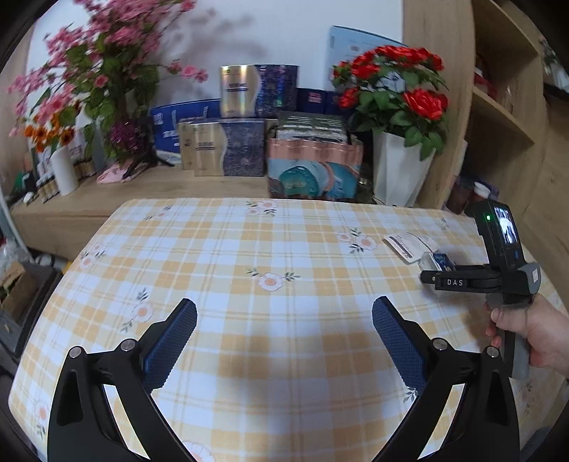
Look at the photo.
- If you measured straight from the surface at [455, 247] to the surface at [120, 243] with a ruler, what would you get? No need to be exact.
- The surface at [455, 247] and the surface at [120, 243] are 648 mm apart.
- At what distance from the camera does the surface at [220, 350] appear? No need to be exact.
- The camera's distance to the surface at [220, 350] comes out to 193 mm.
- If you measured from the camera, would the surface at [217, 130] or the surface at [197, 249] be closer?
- In this photo, of the surface at [217, 130] and the surface at [197, 249], the one closer to the camera is the surface at [197, 249].
